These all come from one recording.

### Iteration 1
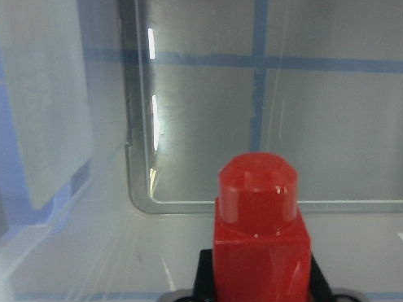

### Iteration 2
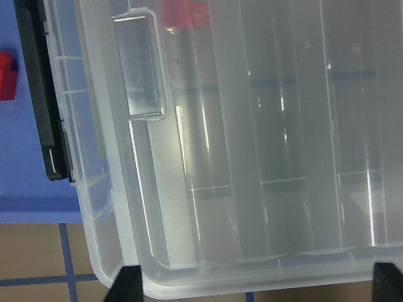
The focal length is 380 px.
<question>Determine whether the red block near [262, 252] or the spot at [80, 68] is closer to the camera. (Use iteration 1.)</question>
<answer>The red block near [262, 252].</answer>
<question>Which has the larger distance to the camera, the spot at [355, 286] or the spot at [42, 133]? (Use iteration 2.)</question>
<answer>The spot at [355, 286] is the farther one.</answer>
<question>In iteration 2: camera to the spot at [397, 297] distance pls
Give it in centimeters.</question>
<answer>Around 12.1cm.</answer>
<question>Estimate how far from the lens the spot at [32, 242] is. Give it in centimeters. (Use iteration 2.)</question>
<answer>Approximately 52.0cm.</answer>
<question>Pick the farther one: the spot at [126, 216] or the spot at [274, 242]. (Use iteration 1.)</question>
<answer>The spot at [126, 216].</answer>
